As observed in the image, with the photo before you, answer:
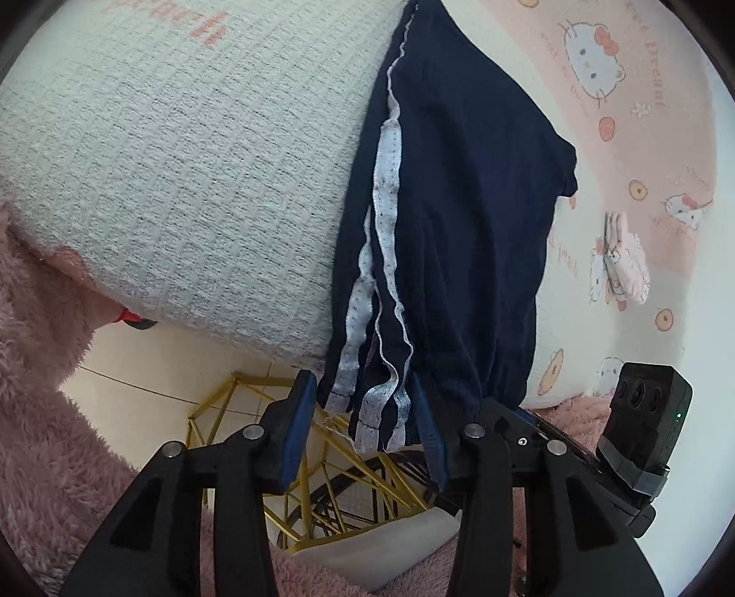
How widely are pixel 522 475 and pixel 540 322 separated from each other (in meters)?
0.21

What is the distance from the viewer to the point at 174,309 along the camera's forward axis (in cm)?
9.2

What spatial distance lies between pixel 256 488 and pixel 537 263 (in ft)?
0.74

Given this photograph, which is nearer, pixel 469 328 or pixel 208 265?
pixel 208 265

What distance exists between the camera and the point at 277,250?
107mm

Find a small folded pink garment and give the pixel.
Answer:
(625, 262)

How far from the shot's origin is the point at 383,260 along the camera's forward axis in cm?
11.2

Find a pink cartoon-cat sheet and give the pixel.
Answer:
(643,137)

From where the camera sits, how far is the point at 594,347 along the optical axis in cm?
38.8

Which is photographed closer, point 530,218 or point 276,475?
point 276,475

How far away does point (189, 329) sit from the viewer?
0.10m

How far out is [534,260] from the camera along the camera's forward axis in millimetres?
192

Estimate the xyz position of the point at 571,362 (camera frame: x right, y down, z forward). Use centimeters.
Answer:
(28.4, 8.7, 31.4)

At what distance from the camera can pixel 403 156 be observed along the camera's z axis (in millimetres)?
115

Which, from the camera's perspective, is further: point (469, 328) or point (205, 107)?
point (469, 328)

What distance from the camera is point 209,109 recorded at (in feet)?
0.27

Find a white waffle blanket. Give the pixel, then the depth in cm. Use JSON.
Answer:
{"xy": [184, 184], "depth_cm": 8.4}

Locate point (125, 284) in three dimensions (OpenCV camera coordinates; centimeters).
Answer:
(-9.2, -0.6, 7.9)

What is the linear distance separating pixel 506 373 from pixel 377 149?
0.17 m

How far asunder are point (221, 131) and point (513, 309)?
0.20 m
